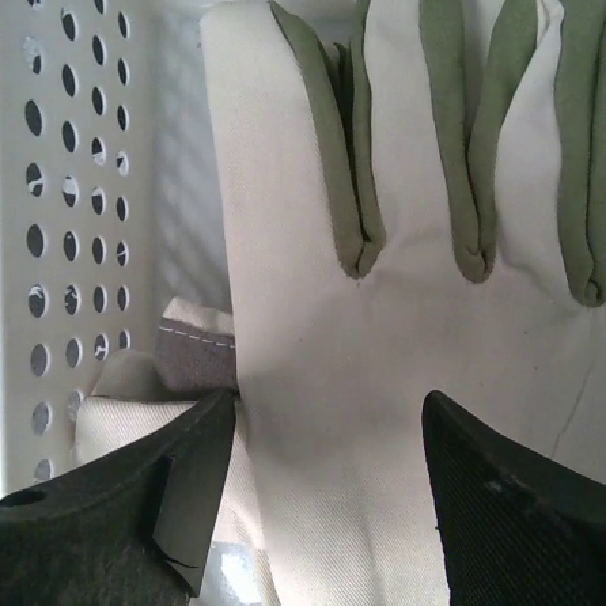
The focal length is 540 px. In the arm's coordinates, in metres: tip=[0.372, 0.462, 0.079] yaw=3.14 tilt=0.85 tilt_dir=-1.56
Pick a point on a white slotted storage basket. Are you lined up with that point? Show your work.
White slotted storage basket: pixel (87, 87)
Going straight down, the gripper lands at: (329, 402)
Offset right in the picture ≈ -0.070 m
Offset up in the picture ≈ 0.090 m
Picture right, in the arm's axes = (cos(yaw), sin(yaw)) = (cos(3.14), sin(3.14)) = (-1.000, 0.002)
Picture up, in the arm's axes = (-sin(yaw), cos(yaw)) = (-0.002, -1.000)
Move = offset right × picture right + offset up × picture up = -0.070 × (-1.000, 0.002) + 0.090 × (-0.002, -1.000) = (0.070, -0.090) m
New position = tip + move = (0.372, 0.462) + (0.070, -0.090) = (0.442, 0.372) m
Distance to move = √(0.070² + (-0.090)²) = 0.114 m
Lined up (within 0.02 m)? 0.114 ≥ 0.02, so no
